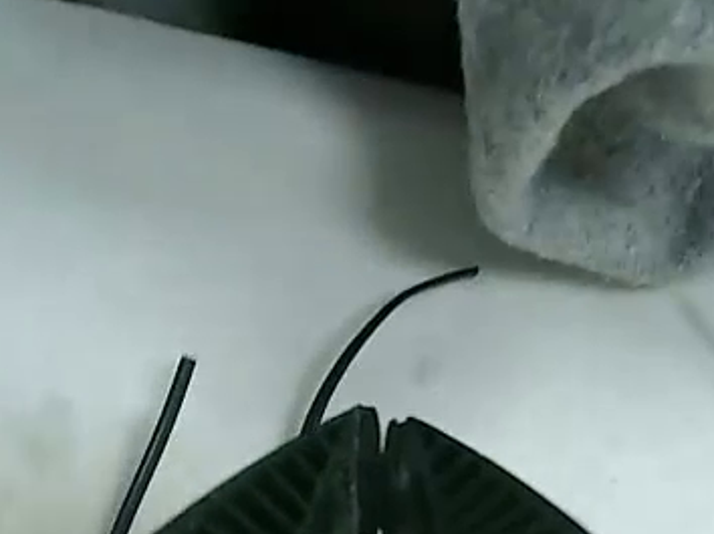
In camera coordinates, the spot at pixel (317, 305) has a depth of 35.4 centimeters.
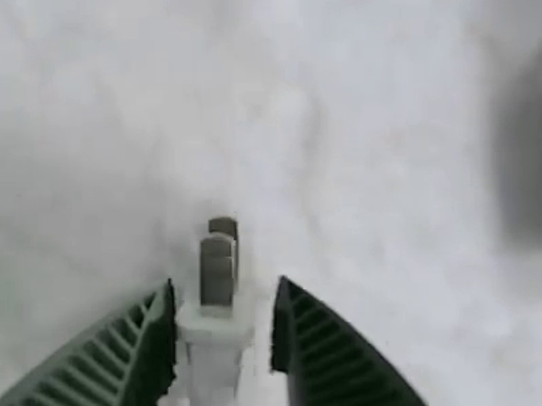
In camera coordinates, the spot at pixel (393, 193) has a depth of 13.0 centimeters.
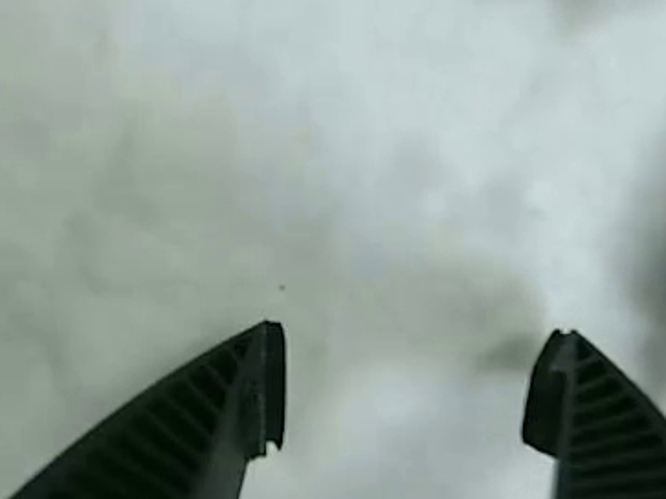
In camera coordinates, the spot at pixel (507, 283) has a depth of 15.2 centimeters.
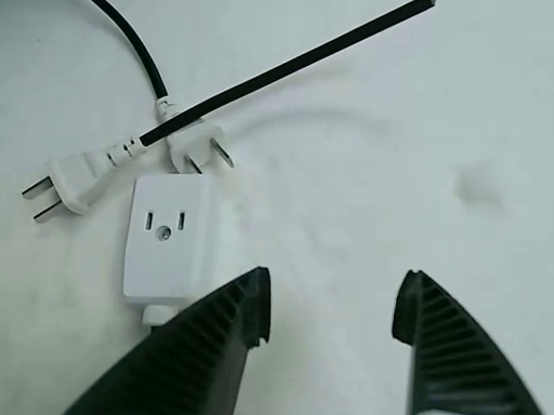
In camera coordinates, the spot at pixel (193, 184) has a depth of 18.0 centimeters.
